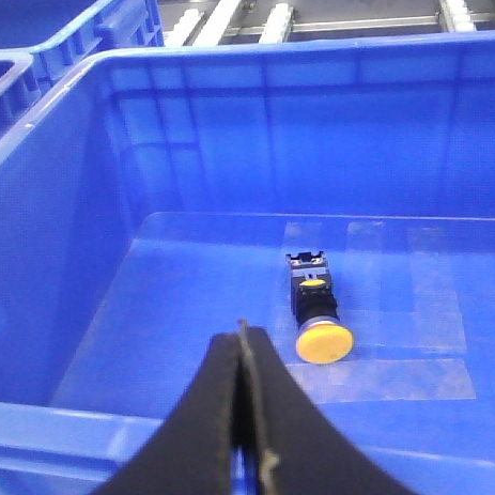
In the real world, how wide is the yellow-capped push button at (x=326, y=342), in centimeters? That'd be about 3.9 centimeters.
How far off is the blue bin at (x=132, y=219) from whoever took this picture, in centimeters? 48.7 centimeters or so.
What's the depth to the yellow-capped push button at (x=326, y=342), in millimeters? Looks like 366 millimeters.
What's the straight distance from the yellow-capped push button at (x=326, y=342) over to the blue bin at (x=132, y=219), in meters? My estimate is 0.217 meters.
